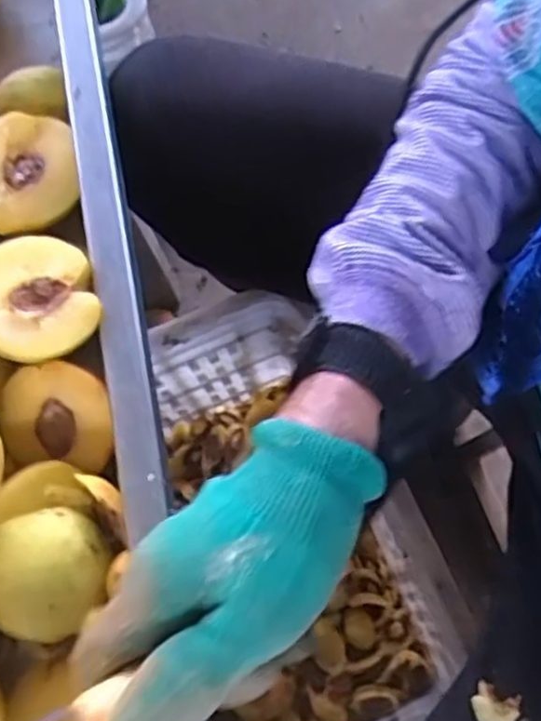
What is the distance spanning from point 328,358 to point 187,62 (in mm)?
270

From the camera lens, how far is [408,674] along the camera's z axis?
0.693m

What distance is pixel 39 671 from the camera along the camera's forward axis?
0.370 m

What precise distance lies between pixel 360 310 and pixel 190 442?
492mm

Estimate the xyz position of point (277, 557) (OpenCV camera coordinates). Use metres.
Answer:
(0.003, 0.065, 0.251)

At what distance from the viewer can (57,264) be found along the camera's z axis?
1.289 feet

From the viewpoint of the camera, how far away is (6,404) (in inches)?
15.60

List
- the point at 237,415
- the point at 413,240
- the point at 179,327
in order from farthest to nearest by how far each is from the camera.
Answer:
the point at 237,415
the point at 179,327
the point at 413,240

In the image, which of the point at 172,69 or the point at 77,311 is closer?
the point at 77,311

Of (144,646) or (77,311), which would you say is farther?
(77,311)

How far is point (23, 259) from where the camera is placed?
391 millimetres

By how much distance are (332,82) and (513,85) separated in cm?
19.4

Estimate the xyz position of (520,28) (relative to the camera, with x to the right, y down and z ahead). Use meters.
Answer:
(0.103, -0.138, 0.300)

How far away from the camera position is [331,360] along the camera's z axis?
28.3cm

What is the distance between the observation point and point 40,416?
15.45 inches

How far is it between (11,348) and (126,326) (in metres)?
0.056

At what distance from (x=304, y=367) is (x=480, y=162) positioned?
4.62 inches

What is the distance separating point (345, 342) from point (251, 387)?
1.545ft

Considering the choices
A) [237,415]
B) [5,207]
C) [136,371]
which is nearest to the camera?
[136,371]

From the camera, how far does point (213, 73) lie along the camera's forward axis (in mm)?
469

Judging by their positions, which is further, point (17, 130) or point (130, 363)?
point (17, 130)

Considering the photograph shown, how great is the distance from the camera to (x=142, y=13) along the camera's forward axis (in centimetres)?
67.0

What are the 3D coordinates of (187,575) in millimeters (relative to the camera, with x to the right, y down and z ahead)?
(-28, 73, 258)
